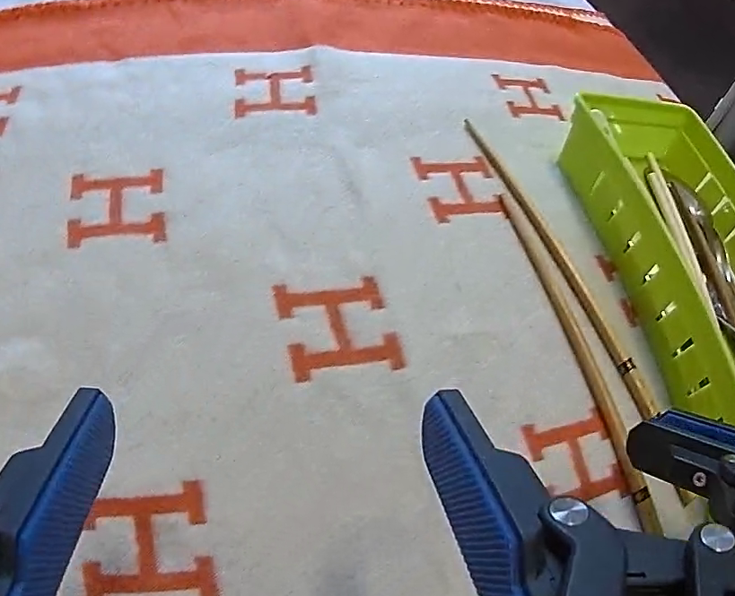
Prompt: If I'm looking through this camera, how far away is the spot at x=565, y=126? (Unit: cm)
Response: about 33.9 centimeters

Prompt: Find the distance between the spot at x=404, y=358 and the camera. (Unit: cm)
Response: about 22.4 centimeters

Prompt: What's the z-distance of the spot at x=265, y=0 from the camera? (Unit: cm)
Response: about 34.2 centimeters

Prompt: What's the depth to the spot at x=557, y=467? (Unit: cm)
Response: about 21.4 centimeters

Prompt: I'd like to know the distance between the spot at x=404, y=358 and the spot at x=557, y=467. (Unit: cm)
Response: about 8.1 centimeters

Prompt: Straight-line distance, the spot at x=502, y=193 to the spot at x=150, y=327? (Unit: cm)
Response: about 19.1 centimeters

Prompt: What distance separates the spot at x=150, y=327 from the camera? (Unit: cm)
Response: about 20.4 centimeters

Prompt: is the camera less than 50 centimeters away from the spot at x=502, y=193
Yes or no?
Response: yes

